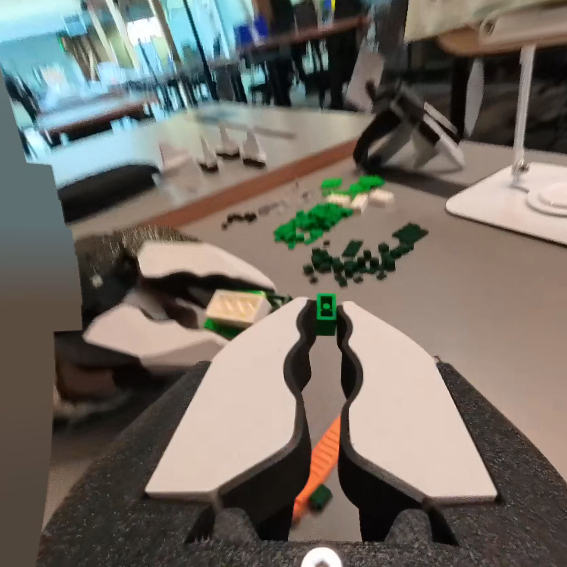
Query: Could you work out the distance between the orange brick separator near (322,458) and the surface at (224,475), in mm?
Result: 151
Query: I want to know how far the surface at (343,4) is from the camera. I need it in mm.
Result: 3458
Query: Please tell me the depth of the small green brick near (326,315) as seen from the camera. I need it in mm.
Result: 135
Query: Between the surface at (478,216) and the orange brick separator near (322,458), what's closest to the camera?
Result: orange brick separator near (322,458)
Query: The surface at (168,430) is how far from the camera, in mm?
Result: 74
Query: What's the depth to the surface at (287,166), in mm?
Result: 631
